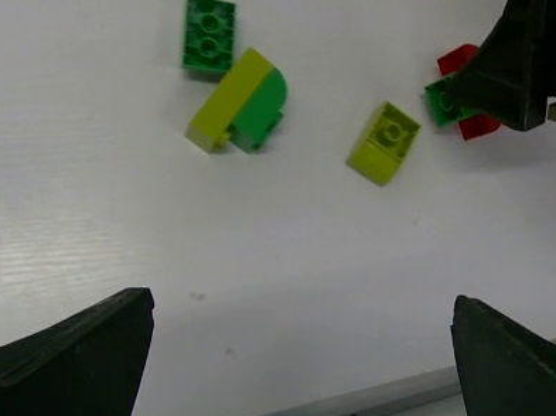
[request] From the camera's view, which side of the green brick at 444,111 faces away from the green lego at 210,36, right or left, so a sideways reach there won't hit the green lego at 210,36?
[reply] Right
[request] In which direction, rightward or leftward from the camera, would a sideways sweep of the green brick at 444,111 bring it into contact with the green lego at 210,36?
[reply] Leftward
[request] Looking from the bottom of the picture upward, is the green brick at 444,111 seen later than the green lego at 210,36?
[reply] No
